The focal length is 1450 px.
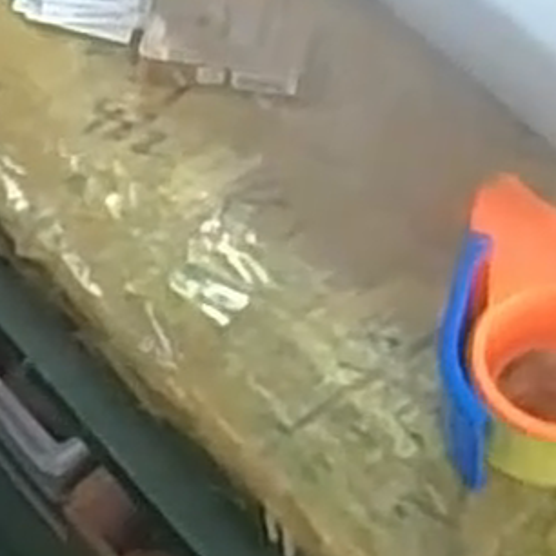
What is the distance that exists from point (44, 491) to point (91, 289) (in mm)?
707

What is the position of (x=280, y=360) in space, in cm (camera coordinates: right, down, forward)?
(0.1, 4.0, 69.4)

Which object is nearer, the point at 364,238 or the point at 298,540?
the point at 298,540

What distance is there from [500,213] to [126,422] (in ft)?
0.90

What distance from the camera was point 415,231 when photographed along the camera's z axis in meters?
0.74

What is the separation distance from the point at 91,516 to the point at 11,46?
66.0 centimetres

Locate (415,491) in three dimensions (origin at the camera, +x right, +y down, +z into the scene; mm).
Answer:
(62, 97, 662)

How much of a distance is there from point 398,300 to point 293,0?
192 mm

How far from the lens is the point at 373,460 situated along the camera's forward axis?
67.1 cm

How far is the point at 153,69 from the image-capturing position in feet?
2.59

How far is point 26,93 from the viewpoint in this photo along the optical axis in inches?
30.43

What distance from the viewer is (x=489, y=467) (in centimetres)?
67.6

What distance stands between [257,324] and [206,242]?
0.06 m

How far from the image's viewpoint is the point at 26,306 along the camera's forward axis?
873 millimetres

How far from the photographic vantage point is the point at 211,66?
788mm

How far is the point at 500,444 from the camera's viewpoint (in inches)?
26.65

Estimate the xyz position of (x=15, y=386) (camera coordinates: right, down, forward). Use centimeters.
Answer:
(-24.9, 10.2, 135.3)

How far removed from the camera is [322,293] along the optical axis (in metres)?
0.72

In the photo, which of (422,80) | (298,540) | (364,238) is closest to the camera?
(298,540)

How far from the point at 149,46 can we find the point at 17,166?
103 mm

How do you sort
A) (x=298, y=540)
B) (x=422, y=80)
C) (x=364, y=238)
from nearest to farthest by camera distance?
(x=298, y=540) → (x=364, y=238) → (x=422, y=80)
